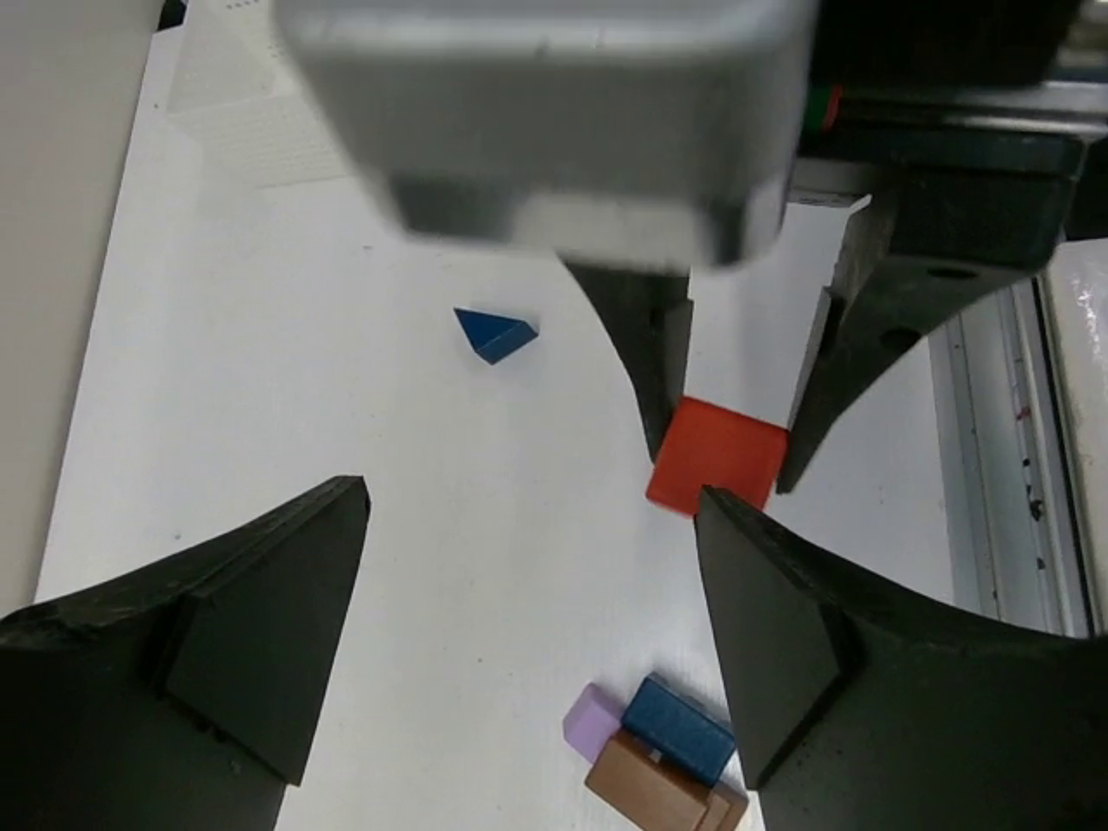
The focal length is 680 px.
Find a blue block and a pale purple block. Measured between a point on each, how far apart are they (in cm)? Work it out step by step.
Blue block: pixel (660, 717), depth ≈ 37.4 cm
Pale purple block: pixel (591, 722), depth ≈ 38.8 cm
Offset across the image ≈ 3.9 cm
Depth offset = 38.8 − 37.4 = 1.4 cm
Total distance = √(offset across the image² + depth offset²) = √(3.9² + 1.4²) = 4.1 cm
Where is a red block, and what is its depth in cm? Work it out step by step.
Location: (721, 449)
Opposite edges: (662, 446), (772, 484)
Apparent span = √((772 − 662)² + (484 − 446)²) = 116 px
True span ≈ 3.0 cm
Distance = focal length × true span ÷ apparent span = 680 × 3.0 ÷ 116 = 17.6 cm
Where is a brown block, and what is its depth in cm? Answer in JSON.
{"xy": [655, 795], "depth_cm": 34.1}
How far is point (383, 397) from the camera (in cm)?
51.2
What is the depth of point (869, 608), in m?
0.079
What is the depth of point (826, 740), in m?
0.078
